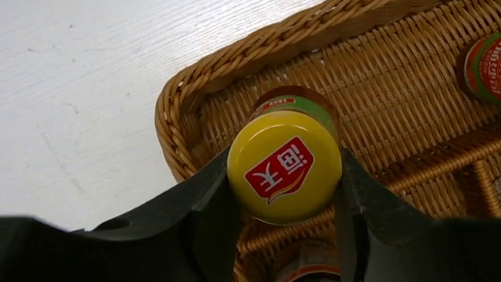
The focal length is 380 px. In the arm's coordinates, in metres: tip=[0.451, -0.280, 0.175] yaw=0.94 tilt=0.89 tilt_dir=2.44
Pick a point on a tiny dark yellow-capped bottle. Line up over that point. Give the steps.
Tiny dark yellow-capped bottle: pixel (285, 162)
Going straight down, the gripper lands at: (289, 155)
Gap right in the picture ≈ -0.002 m
Gap up in the picture ≈ 0.002 m
Picture right, in the arm's axes = (cos(yaw), sin(yaw)) = (cos(0.94), sin(0.94)) = (0.590, 0.808)
Picture up, in the arm's axes = (-sin(yaw), cos(yaw)) = (-0.808, 0.590)
Move = gap right × picture right + gap up × picture up = -0.002 × (0.590, 0.808) + 0.002 × (-0.808, 0.590) = (-0.003, 0.000) m
Goal = tip + move = (0.451, -0.280) + (-0.003, 0.000) = (0.448, -0.280) m
Distance to move = √((-0.003)² + 0.000²) = 0.003 m
Lined up before the move (within 0.02 m)? 0.003 < 0.02, so yes
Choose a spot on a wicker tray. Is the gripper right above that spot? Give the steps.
Wicker tray: pixel (378, 48)
Going straight down, the gripper lands at: (289, 155)
Gap right in the picture ≈ 0.075 m
Gap up in the picture ≈ 0.067 m
Picture right, in the arm's axes = (cos(yaw), sin(yaw)) = (cos(0.94), sin(0.94)) = (0.590, 0.808)
Picture up, in the arm's axes = (-sin(yaw), cos(yaw)) = (-0.808, 0.590)
Move = gap right × picture right + gap up × picture up = 0.075 × (0.590, 0.808) + 0.067 × (-0.808, 0.590) = (-0.010, 0.100) m
Goal = tip + move = (0.451, -0.280) + (-0.010, 0.100) = (0.441, -0.180) m
Distance to move = √((-0.010)² + 0.100²) = 0.100 m
Lined up (within 0.02 m)? 0.100 ≥ 0.02, so no
